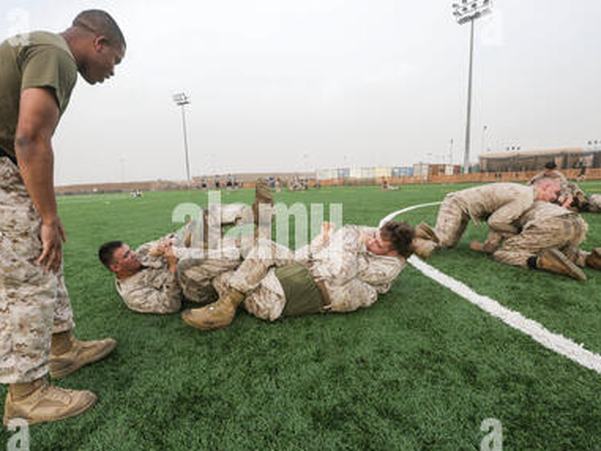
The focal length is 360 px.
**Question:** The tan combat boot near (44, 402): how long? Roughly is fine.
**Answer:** 0.3 m

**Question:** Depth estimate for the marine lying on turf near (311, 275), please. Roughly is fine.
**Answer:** 1.8 m

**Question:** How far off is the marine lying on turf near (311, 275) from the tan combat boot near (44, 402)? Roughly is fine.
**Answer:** 1.2 m

